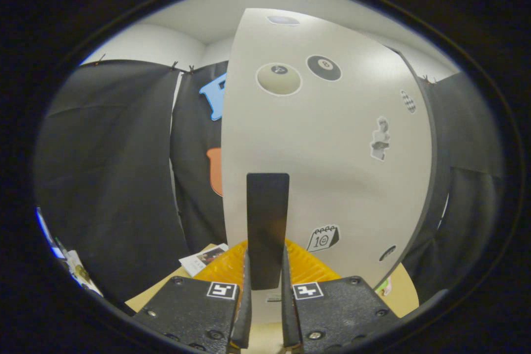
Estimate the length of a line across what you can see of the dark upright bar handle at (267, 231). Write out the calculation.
True size ~ 3.1 cm
Opposite edges: (247, 231), (285, 231)
Size in the image = 285 - 247 = 38 px
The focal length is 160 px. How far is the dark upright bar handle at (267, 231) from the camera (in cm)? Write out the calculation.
Distance from the camera = focal length * true size / size in the image = 160 * 3.1 / 38 = 13.1 cm
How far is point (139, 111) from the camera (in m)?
0.617
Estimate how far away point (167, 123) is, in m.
0.793
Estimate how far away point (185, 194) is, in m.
0.882
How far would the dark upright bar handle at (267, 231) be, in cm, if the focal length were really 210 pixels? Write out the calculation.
Distance from the camera = focal length * true size / size in the image = 210 * 3.1 / 38 = 17.1 cm
